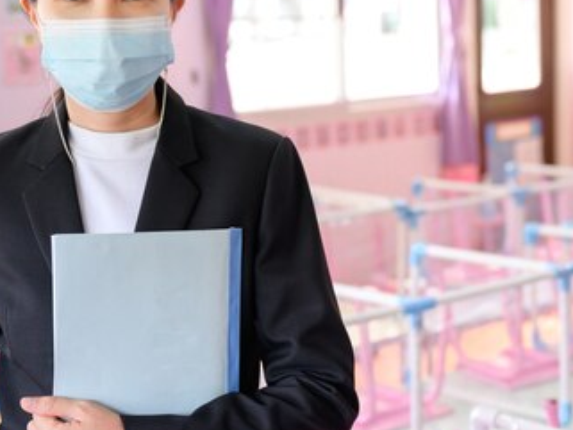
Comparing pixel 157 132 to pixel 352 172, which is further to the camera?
pixel 352 172

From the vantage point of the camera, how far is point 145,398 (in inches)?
45.9

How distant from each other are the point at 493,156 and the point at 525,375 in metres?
4.00

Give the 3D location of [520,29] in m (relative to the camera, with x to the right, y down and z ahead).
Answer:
(1.45, -1.15, 8.30)

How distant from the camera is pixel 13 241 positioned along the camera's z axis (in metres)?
1.21

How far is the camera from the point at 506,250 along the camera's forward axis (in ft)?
18.9

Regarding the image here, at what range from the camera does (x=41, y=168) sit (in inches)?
48.4

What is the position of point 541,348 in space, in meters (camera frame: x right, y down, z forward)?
(0.84, 0.44, 4.43)

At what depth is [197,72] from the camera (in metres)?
6.46

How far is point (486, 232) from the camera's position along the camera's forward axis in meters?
6.25

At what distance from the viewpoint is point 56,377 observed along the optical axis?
3.81 ft

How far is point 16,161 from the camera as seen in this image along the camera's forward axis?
1.24 m

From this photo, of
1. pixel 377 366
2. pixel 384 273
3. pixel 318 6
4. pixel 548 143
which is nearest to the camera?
pixel 377 366

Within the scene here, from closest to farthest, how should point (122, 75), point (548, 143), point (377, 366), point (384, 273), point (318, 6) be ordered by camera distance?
point (122, 75) < point (377, 366) < point (384, 273) < point (318, 6) < point (548, 143)

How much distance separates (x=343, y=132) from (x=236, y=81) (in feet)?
2.25

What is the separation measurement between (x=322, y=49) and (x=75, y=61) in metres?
5.97

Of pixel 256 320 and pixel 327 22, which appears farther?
pixel 327 22

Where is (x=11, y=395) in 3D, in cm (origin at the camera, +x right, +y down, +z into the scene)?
(-25, 16, 124)

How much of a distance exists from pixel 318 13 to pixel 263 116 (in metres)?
0.70

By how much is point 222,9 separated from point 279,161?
529cm

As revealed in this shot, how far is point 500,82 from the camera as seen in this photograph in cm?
815

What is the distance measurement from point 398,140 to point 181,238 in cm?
635

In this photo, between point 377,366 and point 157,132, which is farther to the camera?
point 377,366
